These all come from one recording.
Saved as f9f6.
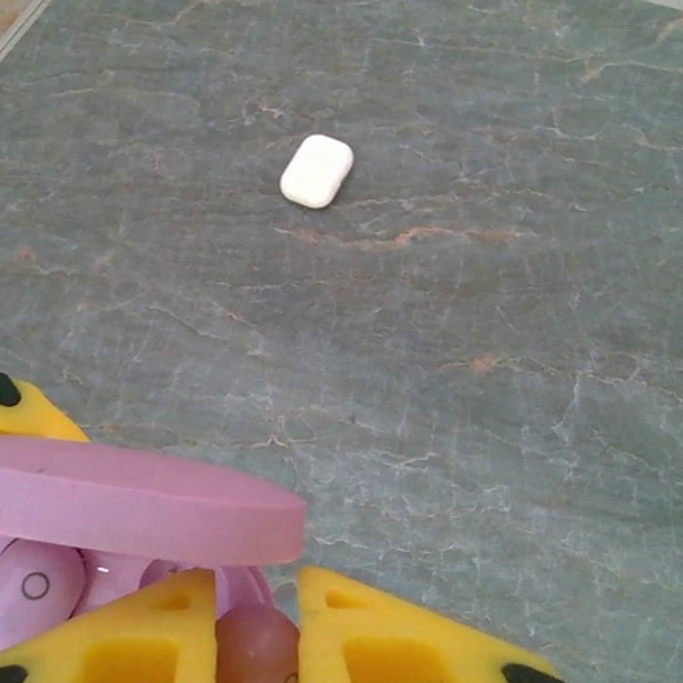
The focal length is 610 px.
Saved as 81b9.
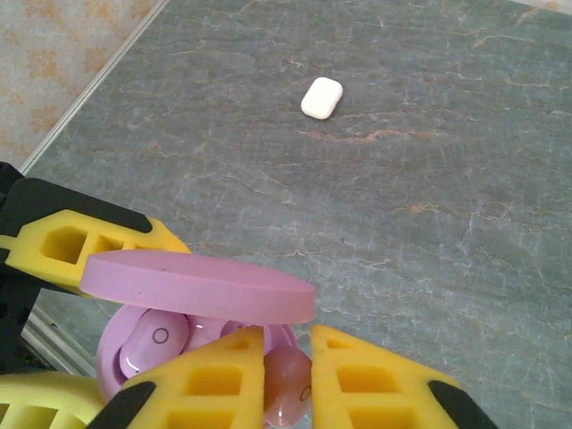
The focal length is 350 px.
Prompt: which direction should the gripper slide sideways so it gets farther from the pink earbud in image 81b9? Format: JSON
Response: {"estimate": "right"}

